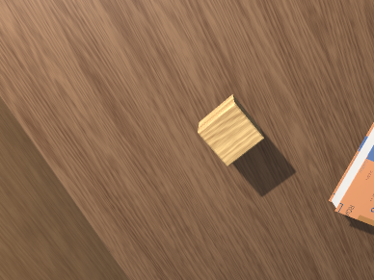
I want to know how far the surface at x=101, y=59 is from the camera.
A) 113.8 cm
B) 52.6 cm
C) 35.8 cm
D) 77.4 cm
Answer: C) 35.8 cm
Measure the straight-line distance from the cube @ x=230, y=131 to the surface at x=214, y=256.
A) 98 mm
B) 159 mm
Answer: B) 159 mm
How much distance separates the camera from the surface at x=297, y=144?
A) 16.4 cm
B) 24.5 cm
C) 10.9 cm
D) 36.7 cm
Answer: D) 36.7 cm
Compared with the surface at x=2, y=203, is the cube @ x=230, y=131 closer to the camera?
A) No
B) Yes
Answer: B) Yes
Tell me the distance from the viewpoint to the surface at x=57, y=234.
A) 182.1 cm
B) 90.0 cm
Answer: B) 90.0 cm
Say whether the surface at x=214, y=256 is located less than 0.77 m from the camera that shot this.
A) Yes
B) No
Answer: A) Yes
